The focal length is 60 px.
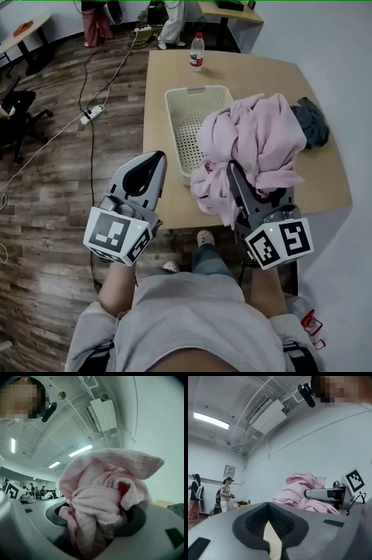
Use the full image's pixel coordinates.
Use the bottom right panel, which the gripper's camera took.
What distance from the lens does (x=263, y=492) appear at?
1.506 meters

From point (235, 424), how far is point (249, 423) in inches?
20.26

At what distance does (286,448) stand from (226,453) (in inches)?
109.58

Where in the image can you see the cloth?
(302, 486)

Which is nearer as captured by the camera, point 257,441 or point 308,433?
point 308,433

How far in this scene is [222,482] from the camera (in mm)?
1844

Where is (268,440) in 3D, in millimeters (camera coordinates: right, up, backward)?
(-385, 974, -2058)

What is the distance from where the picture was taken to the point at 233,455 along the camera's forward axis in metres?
2.491

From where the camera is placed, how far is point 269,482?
1.459 meters

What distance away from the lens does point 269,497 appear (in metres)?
1.334

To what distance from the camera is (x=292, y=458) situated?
1261 mm

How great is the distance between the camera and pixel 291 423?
1561mm

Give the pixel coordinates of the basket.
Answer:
(271, 541)

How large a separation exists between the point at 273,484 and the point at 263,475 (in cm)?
45.8

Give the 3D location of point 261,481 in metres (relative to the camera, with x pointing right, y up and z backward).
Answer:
(-0.510, -0.377, -1.668)

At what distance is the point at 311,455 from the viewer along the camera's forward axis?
104.6cm

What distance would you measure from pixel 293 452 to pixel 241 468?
261.1 cm

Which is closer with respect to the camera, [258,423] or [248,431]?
[258,423]

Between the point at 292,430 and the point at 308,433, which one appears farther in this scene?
the point at 292,430
